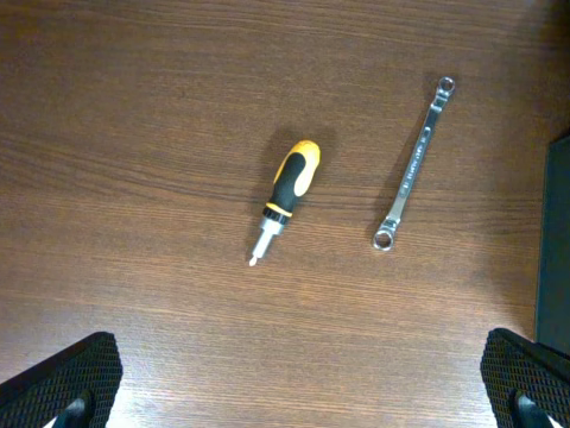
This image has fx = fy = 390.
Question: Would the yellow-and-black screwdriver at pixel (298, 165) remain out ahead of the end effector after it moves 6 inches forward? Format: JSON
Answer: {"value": true}

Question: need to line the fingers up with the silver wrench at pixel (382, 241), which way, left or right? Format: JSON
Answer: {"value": "right"}

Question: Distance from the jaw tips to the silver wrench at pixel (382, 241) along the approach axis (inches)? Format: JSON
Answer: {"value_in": 9.2}

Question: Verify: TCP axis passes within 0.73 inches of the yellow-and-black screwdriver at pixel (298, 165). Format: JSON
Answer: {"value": false}

